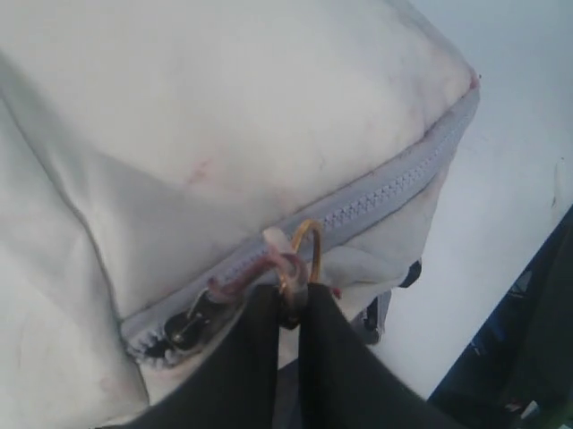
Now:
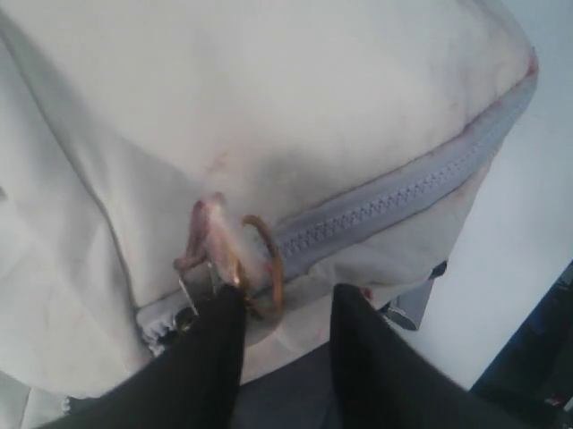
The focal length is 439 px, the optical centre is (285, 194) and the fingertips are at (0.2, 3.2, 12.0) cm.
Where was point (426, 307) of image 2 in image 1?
[385, 321]
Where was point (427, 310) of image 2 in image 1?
[388, 321]
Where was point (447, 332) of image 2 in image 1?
[407, 341]
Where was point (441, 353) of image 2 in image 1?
[402, 361]
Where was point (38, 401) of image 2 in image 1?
out of view
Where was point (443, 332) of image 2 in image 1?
[403, 341]
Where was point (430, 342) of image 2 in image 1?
[391, 351]
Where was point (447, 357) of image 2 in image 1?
[407, 365]
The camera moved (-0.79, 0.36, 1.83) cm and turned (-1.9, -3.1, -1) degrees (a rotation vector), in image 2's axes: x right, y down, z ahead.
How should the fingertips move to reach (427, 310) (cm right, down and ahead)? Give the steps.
Match in image 1: (388, 321)
Lens distortion: small
Corrected for the turn = (388, 321) rotated by (1.9, 3.1, 1) degrees = (410, 309)
Disparity in x = 410 - 427 = -17 px
Pixels from centre = 410 - 285 = 125 px
Depth = (focal length * move right - pixels from centre * move ahead) / disparity = (439 * (-0.79) - 125 * 1.83) / (-17) = (-346.81 - 228.75) / (-17) = -575.56 / (-17) = 33.9 cm
Right of the camera = (x - centre x) * depth / focal length = (427 - 285) * 33.9 / 439 = 11.0 cm
Down from the camera = (y - centre y) * depth / focal length = (310 - 194) * 33.9 / 439 = 9.0 cm
Offset = (right, down, depth) - fingertips = (11.0, 9.0, 33.9) - (0.2, 3.2, 12.0) = (10.8, 5.8, 21.9) cm
Between the fingers? no
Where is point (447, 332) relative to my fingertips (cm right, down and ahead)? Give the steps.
Match in image 1: (407, 341)
Lens distortion: small
Corrected for the turn = (407, 341) rotated by (1.9, 3.1, 1) degrees = (429, 330)
Disparity in x = 429 - 447 = -18 px
Pixels from centre = 429 - 285 = 144 px
Depth = (focal length * move right - pixels from centre * move ahead) / disparity = (439 * (-0.79) - 144 * 1.83) / (-18) = (-346.81 - 263.52) / (-18) = -610.33 / (-18) = 33.9 cm
Right of the camera ≈ 12.4 cm
Down from the camera ≈ 10.5 cm
Offset = (right, down, depth) - fingertips = (12.4, 10.5, 33.9) - (0.2, 3.2, 12.0) = (12.2, 7.3, 21.9) cm
Between the fingers? no
